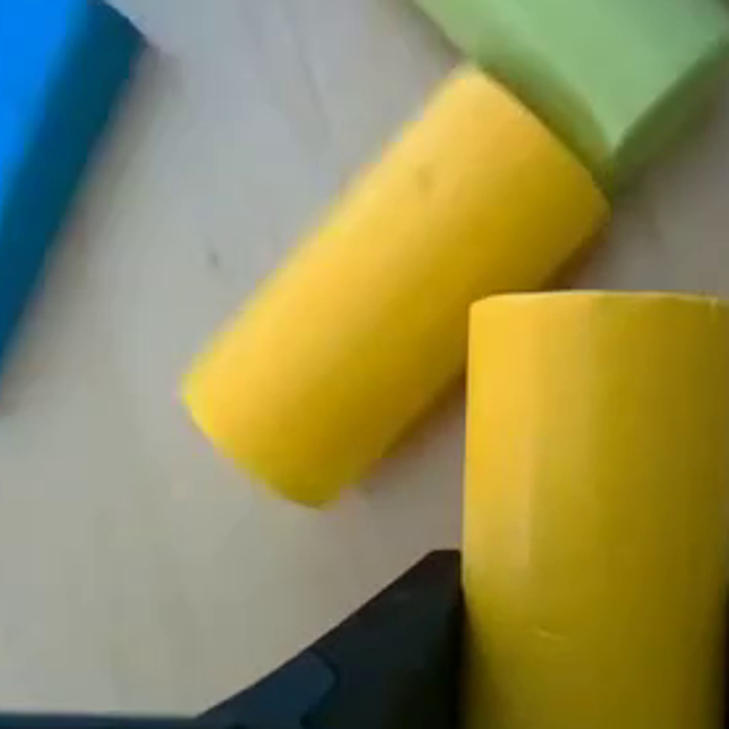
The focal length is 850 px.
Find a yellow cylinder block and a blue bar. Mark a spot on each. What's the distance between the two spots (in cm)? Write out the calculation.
Yellow cylinder block: at (598, 369), depth ≈ 8.1 cm
Blue bar: at (35, 53), depth ≈ 13.5 cm
Gap in the image plane ≈ 9.9 cm
Depth gap = 13.5 - 8.1 = 5.4 cm
Distance = √(gap in the image plane² + depth gap²) = √(9.9² + 5.4²) = 11.3 cm
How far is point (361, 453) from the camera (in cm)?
12.4
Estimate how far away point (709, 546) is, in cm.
8.6
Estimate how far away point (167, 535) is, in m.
0.15
